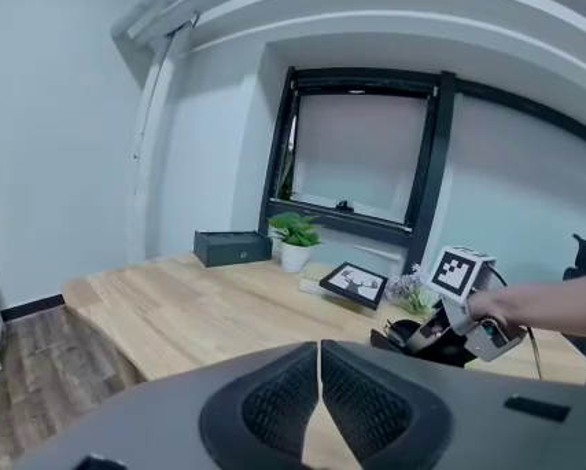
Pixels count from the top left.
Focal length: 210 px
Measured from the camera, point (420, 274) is 52.6 cm away.
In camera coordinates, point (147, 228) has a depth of 135.8 cm.
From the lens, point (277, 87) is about 111.1 cm away.
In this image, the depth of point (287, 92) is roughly 115.7 cm.
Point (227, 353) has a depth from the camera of 30.2 cm.
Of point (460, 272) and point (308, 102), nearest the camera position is point (460, 272).
